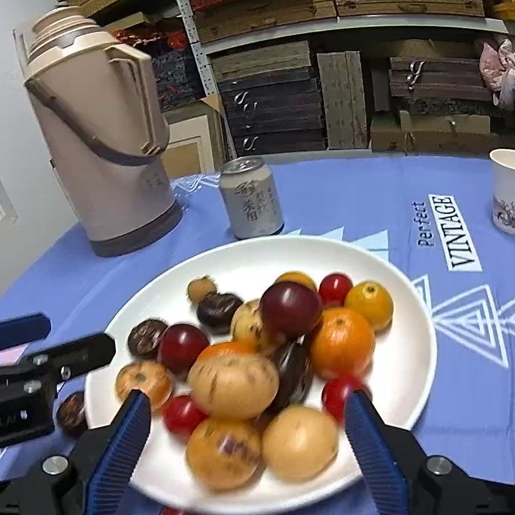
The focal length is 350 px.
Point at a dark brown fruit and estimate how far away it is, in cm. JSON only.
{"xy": [145, 335], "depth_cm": 27.5}
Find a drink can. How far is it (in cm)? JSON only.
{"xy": [246, 180], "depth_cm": 36.8}
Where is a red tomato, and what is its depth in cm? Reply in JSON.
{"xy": [338, 389], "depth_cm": 19.4}
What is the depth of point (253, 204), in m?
0.384
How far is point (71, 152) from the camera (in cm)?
38.9
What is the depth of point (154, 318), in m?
0.289
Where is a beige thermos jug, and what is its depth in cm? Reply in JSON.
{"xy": [92, 88], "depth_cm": 34.9}
